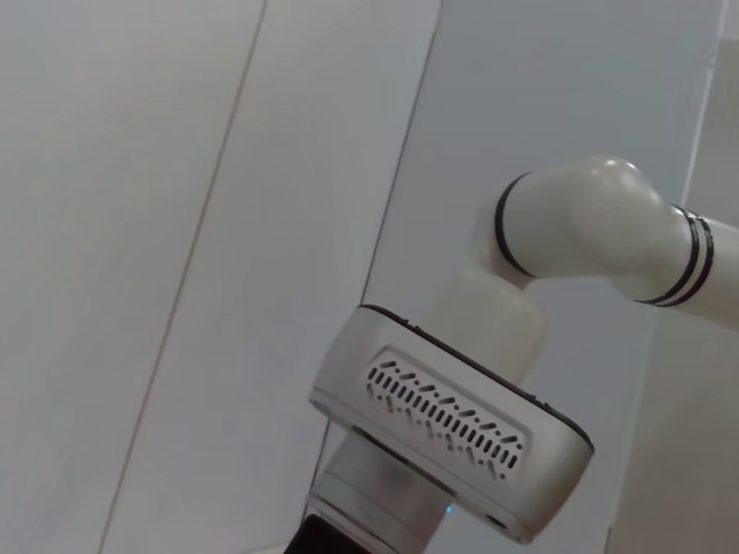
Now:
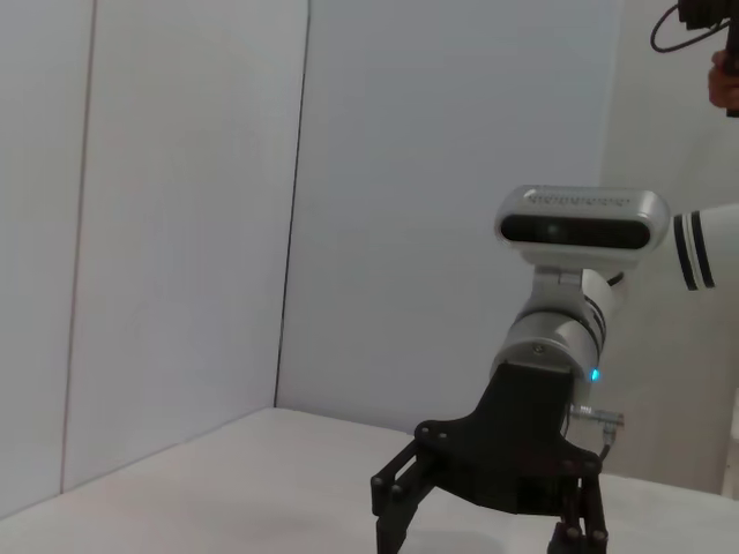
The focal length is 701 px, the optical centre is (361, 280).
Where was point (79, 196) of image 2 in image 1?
[170, 310]
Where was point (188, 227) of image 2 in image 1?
[253, 352]
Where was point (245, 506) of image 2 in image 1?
out of view
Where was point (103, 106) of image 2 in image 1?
[208, 237]
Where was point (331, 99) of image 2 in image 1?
[400, 257]
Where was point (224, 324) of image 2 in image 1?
[264, 449]
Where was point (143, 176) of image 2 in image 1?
[226, 300]
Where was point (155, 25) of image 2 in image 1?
[264, 177]
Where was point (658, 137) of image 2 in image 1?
[707, 340]
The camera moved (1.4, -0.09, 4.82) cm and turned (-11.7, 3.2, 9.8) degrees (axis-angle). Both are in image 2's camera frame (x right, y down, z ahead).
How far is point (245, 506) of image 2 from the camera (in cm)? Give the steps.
Match in image 1: out of view, so can't triangulate
Depth ~ 63.4 cm
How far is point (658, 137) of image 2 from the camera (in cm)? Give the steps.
Match in image 1: (707, 340)
Lens distortion: small
Corrected for the turn = (707, 340) rotated by (11.7, -3.2, -9.8) degrees = (656, 141)
Parallax in y = 141 - 137 = 4 px, too small to triangulate
Depth ~ 166.3 cm
